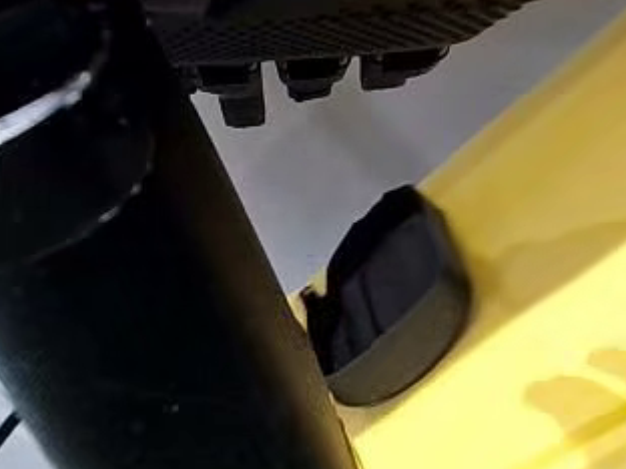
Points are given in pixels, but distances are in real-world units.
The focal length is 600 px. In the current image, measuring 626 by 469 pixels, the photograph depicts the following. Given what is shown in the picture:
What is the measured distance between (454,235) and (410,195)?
0.077 m

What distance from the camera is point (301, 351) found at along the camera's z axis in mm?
72

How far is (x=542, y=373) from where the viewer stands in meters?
0.305

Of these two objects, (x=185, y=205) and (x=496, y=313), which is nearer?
(x=185, y=205)

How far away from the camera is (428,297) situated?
0.364 m

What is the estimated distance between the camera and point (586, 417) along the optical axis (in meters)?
0.268

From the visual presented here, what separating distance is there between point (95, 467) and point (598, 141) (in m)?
0.423

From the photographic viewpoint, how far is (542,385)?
30.0cm

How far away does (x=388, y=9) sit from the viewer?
2.70 inches

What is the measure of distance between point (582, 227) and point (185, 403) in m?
0.345

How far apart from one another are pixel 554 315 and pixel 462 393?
0.062m

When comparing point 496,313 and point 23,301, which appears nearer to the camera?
point 23,301

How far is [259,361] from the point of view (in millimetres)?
64

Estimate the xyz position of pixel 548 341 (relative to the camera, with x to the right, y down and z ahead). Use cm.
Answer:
(11.4, 5.2, 31.8)

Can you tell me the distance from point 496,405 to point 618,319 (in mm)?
68

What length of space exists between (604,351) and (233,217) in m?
0.265

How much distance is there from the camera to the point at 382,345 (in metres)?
0.363

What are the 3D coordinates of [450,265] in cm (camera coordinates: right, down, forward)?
(8.2, 1.8, 38.5)

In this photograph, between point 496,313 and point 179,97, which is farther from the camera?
point 496,313

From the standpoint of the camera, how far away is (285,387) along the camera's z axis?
67 millimetres

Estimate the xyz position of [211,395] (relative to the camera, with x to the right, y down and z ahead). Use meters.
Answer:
(-0.010, 0.016, 0.061)
